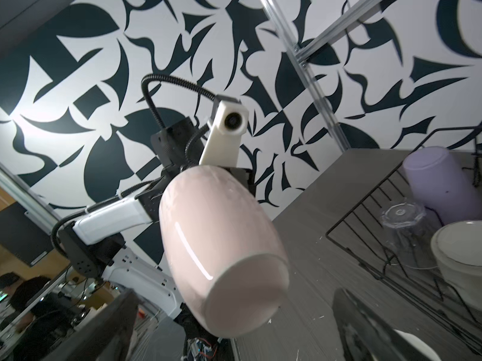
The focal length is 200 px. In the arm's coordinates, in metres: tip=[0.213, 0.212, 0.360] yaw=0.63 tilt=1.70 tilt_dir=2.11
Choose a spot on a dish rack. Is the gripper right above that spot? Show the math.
Dish rack: at (449, 313)
Going straight down, the gripper lands: below the image
Offset right in the image ~ 0.151 m
Offset up in the image ~ 0.157 m
Image right, in the arm's axes = (cos(yaw), sin(yaw)) = (cos(0.63), sin(0.63)) = (0.808, 0.589)
Image up, in the arm's axes = (-sin(yaw), cos(yaw)) = (-0.589, 0.808)
Move = offset right * image right + offset up * image up = 0.151 * (0.808, 0.589) + 0.157 * (-0.589, 0.808) = (0.030, 0.216) m
Target = tip + move = (0.213, 0.212) + (0.030, 0.216) = (0.243, 0.428) m
Length of the move = sqrt(0.030**2 + 0.216**2) = 0.218 m
Lined up (within 0.02 m)? 0.218 >= 0.02, so no
